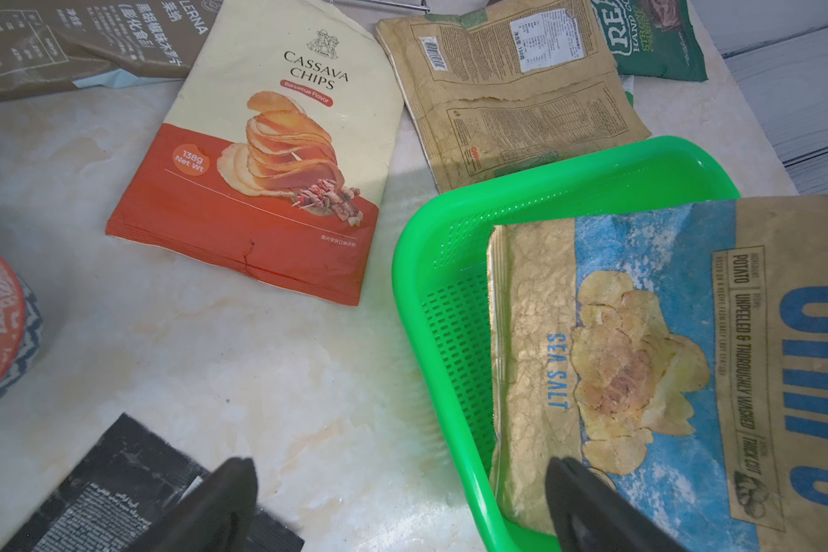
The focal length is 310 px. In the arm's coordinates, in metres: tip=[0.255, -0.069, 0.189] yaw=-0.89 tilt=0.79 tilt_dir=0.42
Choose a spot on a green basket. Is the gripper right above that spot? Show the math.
Green basket: pixel (658, 172)
Where the gripper would land: (338, 416)
Offset right in the picture: about 0.310 m
Offset up in the picture: about 0.220 m
Picture right, in the arm's axes = (cos(yaw), sin(yaw)) = (cos(-0.89), sin(-0.89)) = (0.629, -0.777)
Picture up, in the arm's axes = (-sin(yaw), cos(yaw)) = (0.777, 0.629)
Move = offset right * picture right + offset up * picture up = 0.310 * (0.629, -0.777) + 0.220 * (0.777, 0.629) = (0.366, -0.102) m
Target = tip + move = (0.255, -0.069) + (0.366, -0.102) = (0.621, -0.171) m
Length of the move = sqrt(0.366^2 + (-0.102)^2) = 0.380 m
Lined up (within 0.02 m)? 0.380 >= 0.02, so no
